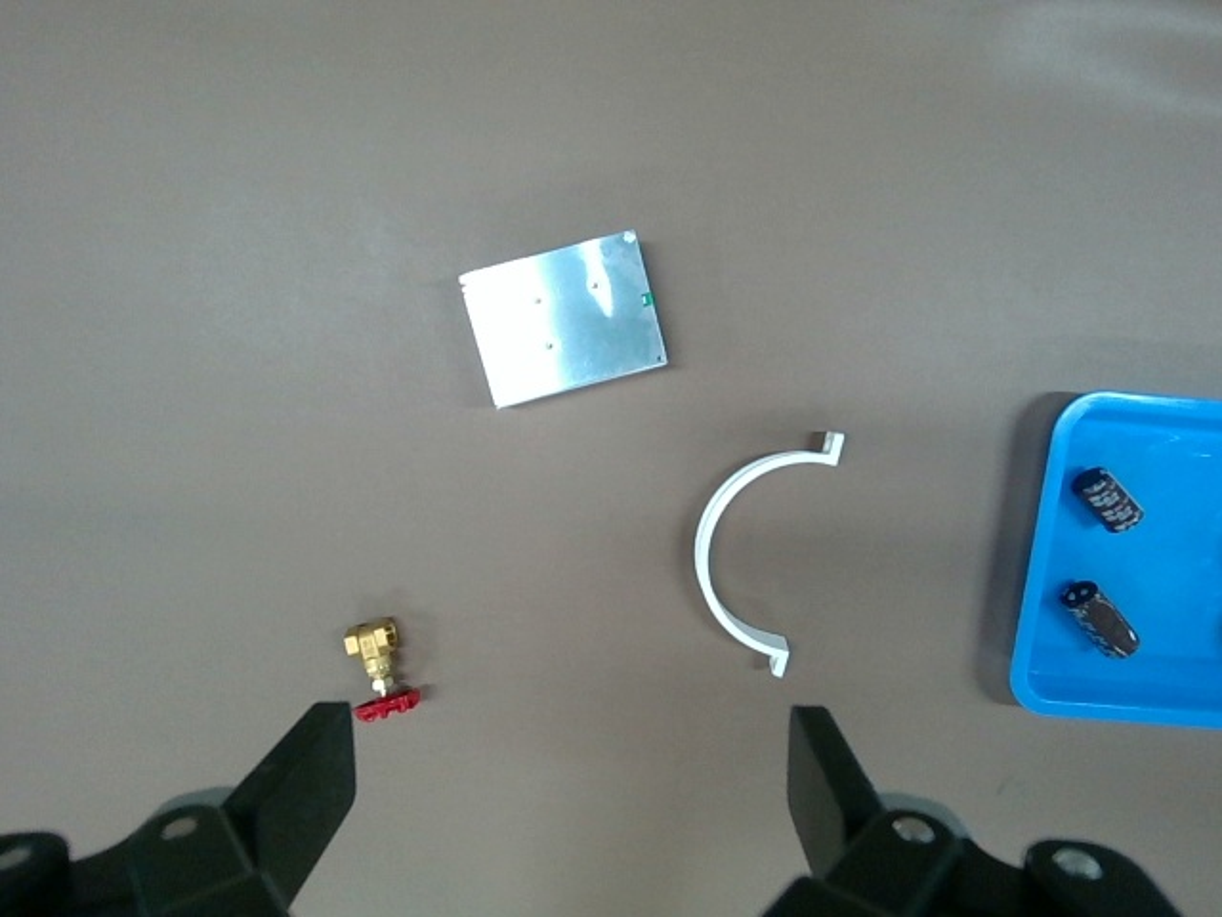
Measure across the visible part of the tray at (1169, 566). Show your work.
Real size ≈ 26.2 cm
Edges: (1112, 719), (1138, 396)
Size in the image = sqrt((1138 - 1112)^2 + (719 - 396)^2) = 324 px
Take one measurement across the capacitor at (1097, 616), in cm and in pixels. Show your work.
Real size ≈ 7.2 cm
Edges: (1070, 583), (1129, 655)
Size in the image = sqrt((1129 - 1070)^2 + (655 - 583)^2) = 93 px
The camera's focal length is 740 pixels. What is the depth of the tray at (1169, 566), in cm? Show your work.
Distance from the camera = focal length * real size / size in the image = 740 * 26.2 / 324 = 59.8 cm
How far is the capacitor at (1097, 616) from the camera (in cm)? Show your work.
Distance from the camera = focal length * real size / size in the image = 740 * 7.2 / 93 = 57.3 cm
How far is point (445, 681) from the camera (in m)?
0.61
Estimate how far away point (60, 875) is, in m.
0.10
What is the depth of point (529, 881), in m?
0.64
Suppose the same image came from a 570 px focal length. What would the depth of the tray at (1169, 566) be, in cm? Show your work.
Distance from the camera = focal length * real size / size in the image = 570 * 26.2 / 324 = 46.1 cm
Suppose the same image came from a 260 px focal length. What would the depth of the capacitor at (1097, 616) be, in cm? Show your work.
Distance from the camera = focal length * real size / size in the image = 260 * 7.2 / 93 = 20.1 cm
